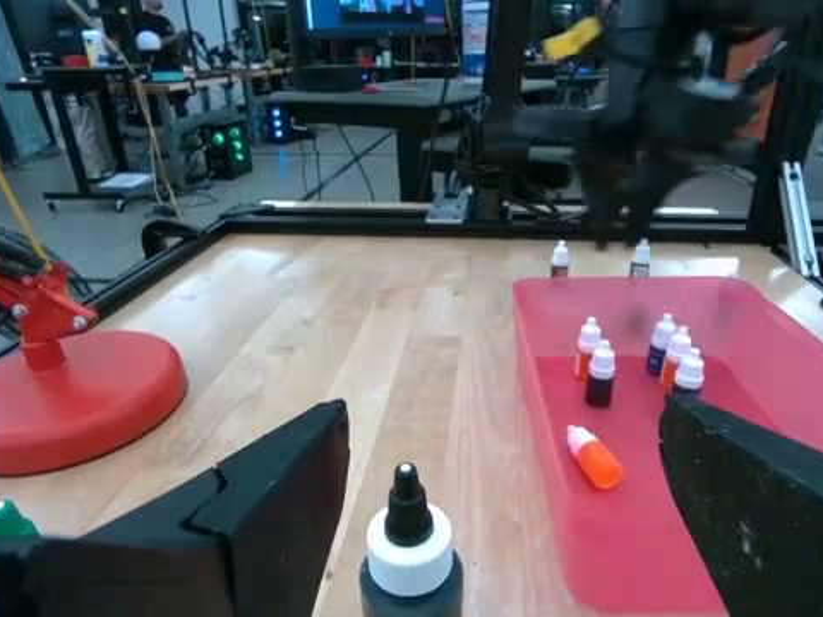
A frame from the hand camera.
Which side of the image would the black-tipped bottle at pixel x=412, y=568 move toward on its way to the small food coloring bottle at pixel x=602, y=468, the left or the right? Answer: right
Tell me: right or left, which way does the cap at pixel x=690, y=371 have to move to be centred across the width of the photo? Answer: left
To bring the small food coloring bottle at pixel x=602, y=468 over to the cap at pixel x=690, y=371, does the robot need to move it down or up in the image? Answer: up
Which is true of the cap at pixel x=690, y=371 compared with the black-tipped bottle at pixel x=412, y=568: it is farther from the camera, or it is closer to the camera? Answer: farther
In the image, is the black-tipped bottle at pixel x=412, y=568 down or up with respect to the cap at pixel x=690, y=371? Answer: down
